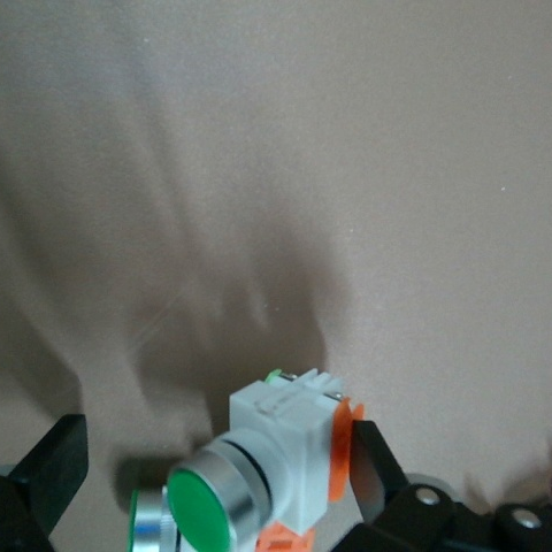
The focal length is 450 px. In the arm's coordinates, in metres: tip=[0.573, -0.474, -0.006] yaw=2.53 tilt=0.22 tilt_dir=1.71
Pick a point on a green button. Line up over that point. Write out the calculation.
Green button: at (271, 467)
Spot straight below the gripper: (217, 443)
Error right in the picture ≈ 0.012 m
Error up in the picture ≈ 0.016 m (as if seen from straight overhead; perspective puts the point's pixel below the landing spot)
Picture right, in the arm's axes = (cos(yaw), sin(yaw)) = (cos(2.53), sin(2.53)) = (-0.819, 0.574)
Picture up, in the arm's axes = (-sin(yaw), cos(yaw)) = (-0.574, -0.819)
Move = error right × picture right + error up × picture up = 0.012 × (-0.819, 0.574) + 0.016 × (-0.574, -0.819) = (-0.019, -0.006) m
Goal = tip + move = (0.573, -0.474) + (-0.019, -0.006) = (0.554, -0.480) m
Length of the move = √((-0.019)² + (-0.006)²) = 0.01992 m
Lined up to begin with (within 0.02 m)? 0.01992 < 0.02, so yes
